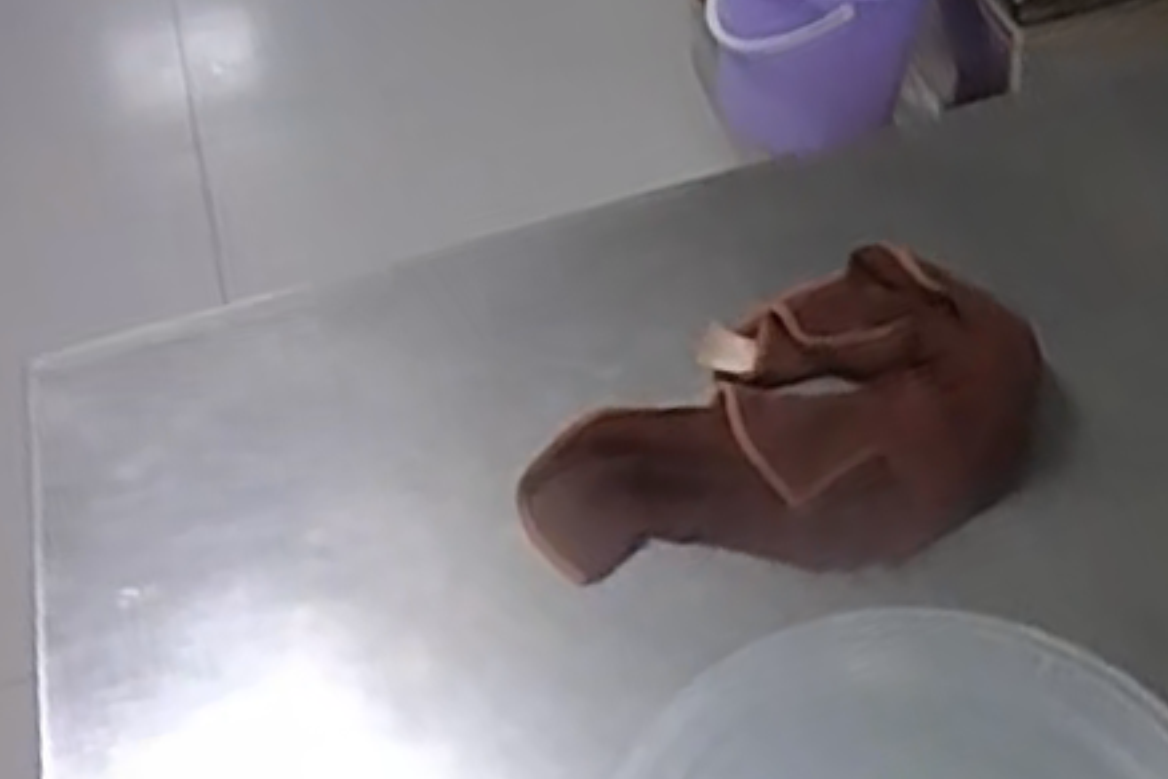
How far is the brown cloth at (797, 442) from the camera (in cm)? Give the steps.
Edges: (557, 572), (1028, 322)
Physical size ≈ 23.6 cm
Apparent size = √((1028 - 557)² + (572 - 322)²) = 533 px
Focal length ≈ 1680 px
Distance from the camera = focal length × physical size / apparent size = 1680 × 23.6 / 533 = 74.4 cm
